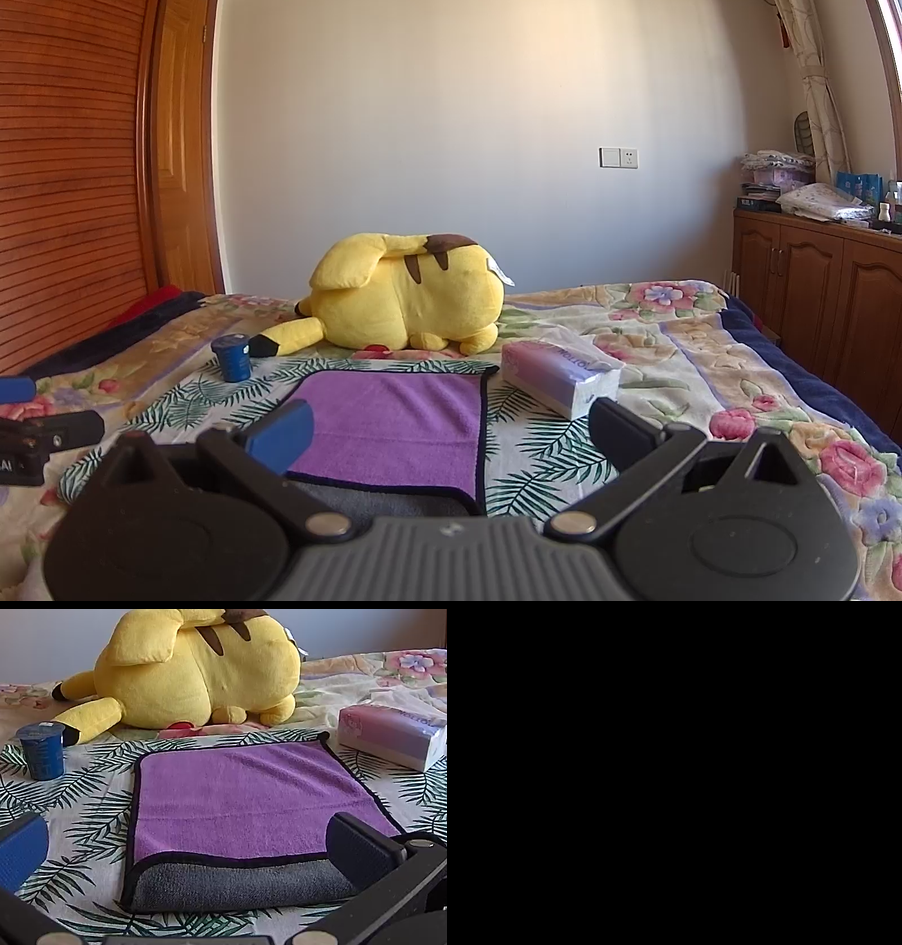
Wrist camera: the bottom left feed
Lengthwise, the blue cup at 42,748 comes in at around 7.6 cm.
Of the leaf-print cloth at 93,814 and the pink tissue pack at 395,734, the more remote from the camera is the pink tissue pack.
Of the yellow plush toy at 204,674 and the purple towel at 244,797, the one with the larger depth is the yellow plush toy.
The photo places the blue cup at 42,748 at a depth of 52.7 cm.
